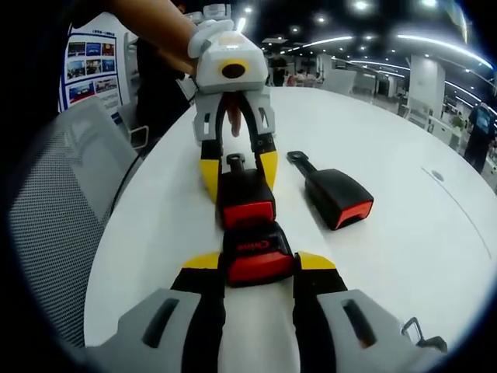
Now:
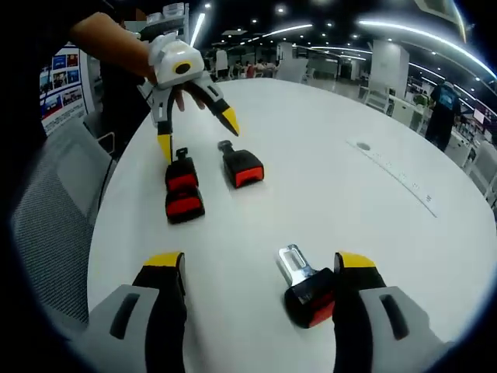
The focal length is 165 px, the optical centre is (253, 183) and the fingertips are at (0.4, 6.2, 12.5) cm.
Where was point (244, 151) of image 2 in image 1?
[338, 172]
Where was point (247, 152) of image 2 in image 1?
[346, 176]
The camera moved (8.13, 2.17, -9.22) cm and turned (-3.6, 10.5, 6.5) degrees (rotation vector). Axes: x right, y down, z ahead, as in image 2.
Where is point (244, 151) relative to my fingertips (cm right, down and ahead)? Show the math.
Match in image 1: (338, 172)
Lens distortion: too large to triangulate
Depth ~ 28.1 cm
Right of the camera ~ -1.6 cm
Down from the camera ~ -5.6 cm
From the fingertips = (right, down, depth) - fingertips = (-1.6, -5.6, 28.1) - (0.4, 6.2, 12.5) = (-2.0, -11.8, 15.6) cm
Is that point where the fingertips would close? no
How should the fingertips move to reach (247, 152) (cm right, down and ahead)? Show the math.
Match in image 1: (346, 176)
Lens distortion: too large to triangulate
Depth ~ 27.3 cm
Right of the camera = (x - centre x) * depth / focal length = (247 - 253) * 27.3 / 165 = -1.0 cm
Down from the camera = (y - centre y) * depth / focal length = (152 - 183) * 27.3 / 165 = -5.1 cm
From the fingertips = (right, down, depth) - fingertips = (-1.0, -5.1, 27.3) - (0.4, 6.2, 12.5) = (-1.4, -11.3, 14.8) cm
Is that point where the fingertips would close? no
